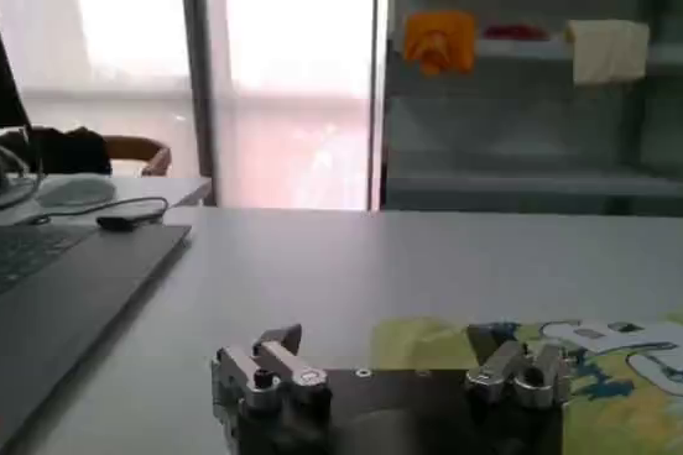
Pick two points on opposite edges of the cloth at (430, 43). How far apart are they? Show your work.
Physical size: about 17.7 cm
Edges: (405, 43), (474, 43)
Apparent size = 474 - 405 = 69 px
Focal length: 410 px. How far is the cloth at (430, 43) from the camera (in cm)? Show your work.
Depth = focal length * physical size / apparent size = 410 * 17.7 / 69 = 105.2 cm
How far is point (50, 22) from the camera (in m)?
1.579
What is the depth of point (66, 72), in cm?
163.7
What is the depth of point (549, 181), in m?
1.154
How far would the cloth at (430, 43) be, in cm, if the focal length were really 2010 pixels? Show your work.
Depth = focal length * physical size / apparent size = 2010 * 17.7 / 69 = 515.6 cm
